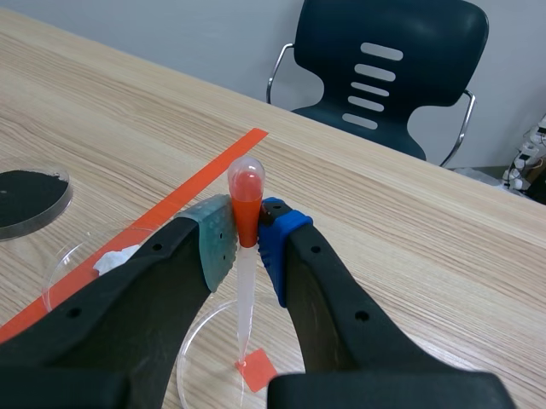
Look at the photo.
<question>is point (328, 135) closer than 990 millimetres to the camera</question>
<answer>yes</answer>
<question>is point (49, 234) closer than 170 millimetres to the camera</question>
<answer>no</answer>
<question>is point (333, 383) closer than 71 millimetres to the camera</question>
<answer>yes</answer>
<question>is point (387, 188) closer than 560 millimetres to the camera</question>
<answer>yes</answer>
